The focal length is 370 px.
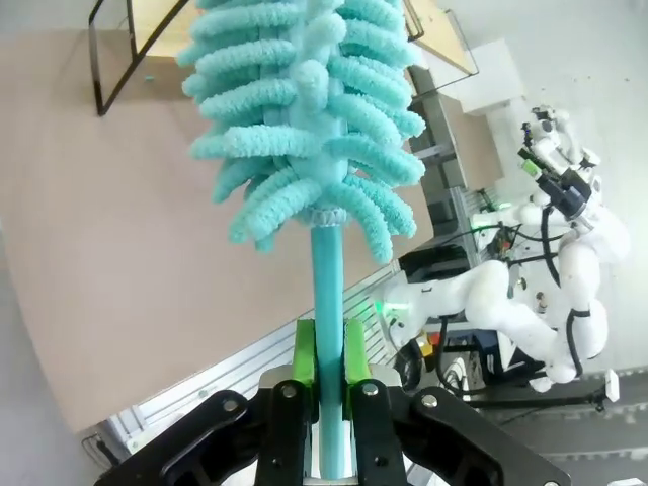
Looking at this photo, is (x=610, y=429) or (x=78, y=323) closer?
(x=78, y=323)

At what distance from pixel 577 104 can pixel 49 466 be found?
4224mm

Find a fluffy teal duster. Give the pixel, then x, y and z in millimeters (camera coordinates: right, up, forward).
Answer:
(305, 111), at (-6, 36, 93)

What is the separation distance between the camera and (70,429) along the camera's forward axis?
1.197ft

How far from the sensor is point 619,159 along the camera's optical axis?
2480 millimetres

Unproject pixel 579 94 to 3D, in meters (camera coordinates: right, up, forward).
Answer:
(2.260, 1.376, 2.518)

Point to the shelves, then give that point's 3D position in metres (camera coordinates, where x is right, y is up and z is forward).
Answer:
(133, 41), at (-0.241, 0.259, 0.362)

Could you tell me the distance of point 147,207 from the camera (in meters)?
0.517

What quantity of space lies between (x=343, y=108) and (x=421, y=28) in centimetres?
59.0

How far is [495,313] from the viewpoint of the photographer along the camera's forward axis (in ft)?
3.059

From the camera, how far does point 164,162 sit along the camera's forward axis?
0.549 meters

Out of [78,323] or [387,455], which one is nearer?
[387,455]

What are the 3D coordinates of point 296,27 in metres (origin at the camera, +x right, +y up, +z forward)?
(-0.008, 0.061, 0.088)

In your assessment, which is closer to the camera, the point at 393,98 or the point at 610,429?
the point at 393,98

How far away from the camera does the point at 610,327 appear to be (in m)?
2.933

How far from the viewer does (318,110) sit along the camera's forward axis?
0.093 meters

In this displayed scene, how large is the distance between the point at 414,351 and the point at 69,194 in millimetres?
1160

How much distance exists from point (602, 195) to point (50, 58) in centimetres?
376.0

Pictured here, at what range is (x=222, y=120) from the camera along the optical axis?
3.83 inches
